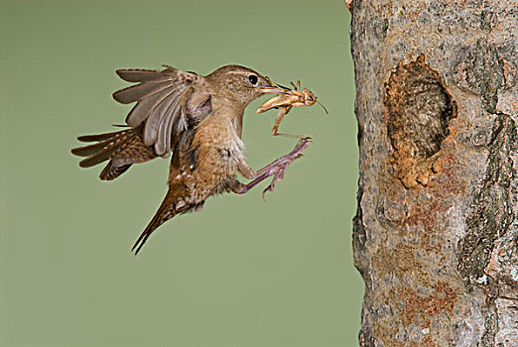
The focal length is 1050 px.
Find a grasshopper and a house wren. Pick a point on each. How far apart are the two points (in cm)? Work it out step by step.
Grasshopper: at (288, 104), depth ≈ 43.9 cm
House wren: at (187, 135), depth ≈ 43.4 cm
Offset across the image ≈ 4.4 cm
Depth offset = 43.9 - 43.4 = 0.5 cm
Straight-line distance = √(offset across the image² + depth offset²) = √(4.4² + 0.5²) = 4.4 cm
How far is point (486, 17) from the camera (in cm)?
37.7
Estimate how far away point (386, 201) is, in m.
0.41
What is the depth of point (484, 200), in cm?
38.1
